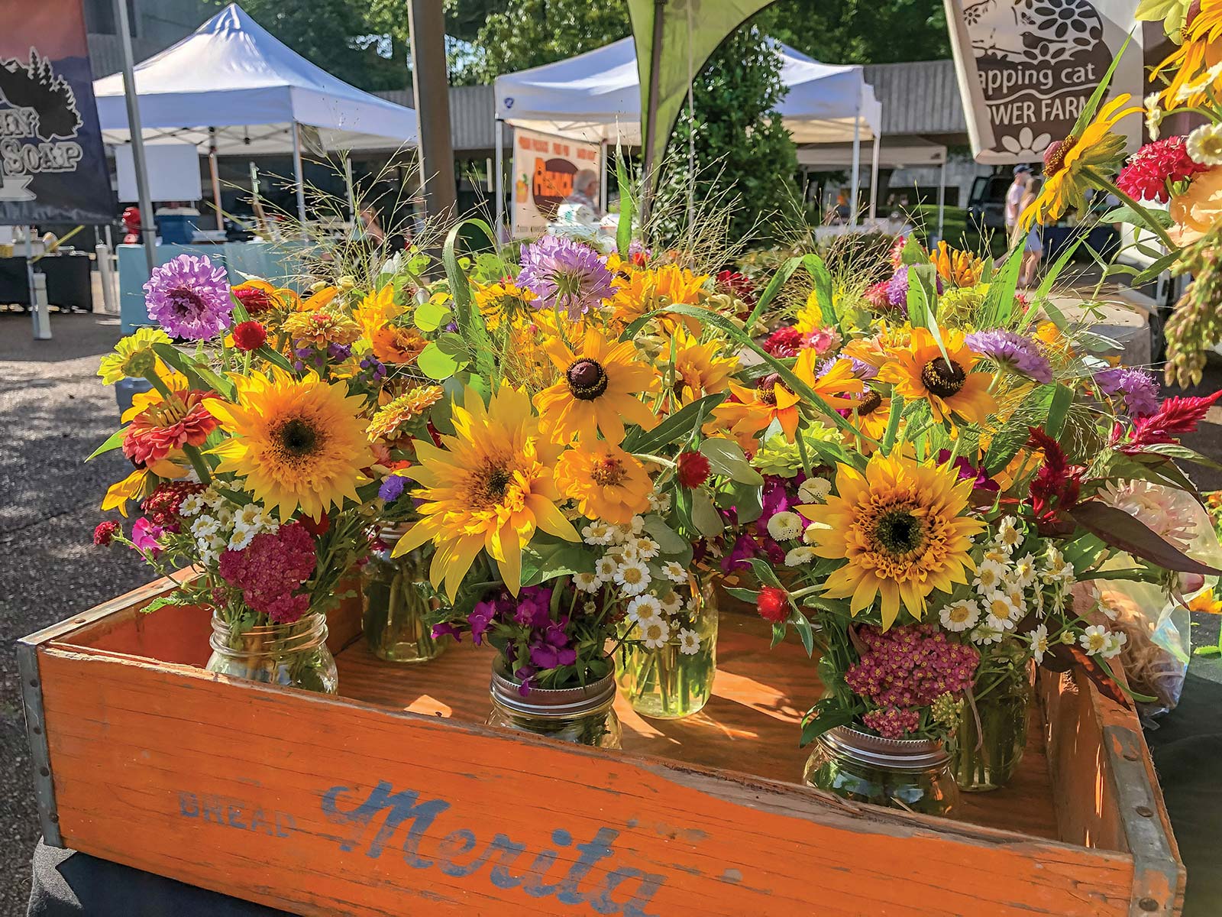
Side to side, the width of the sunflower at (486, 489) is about 117 mm.
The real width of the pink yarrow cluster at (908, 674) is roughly 67 mm.
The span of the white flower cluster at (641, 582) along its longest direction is 95 mm.
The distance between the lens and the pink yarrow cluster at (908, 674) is 722 mm.
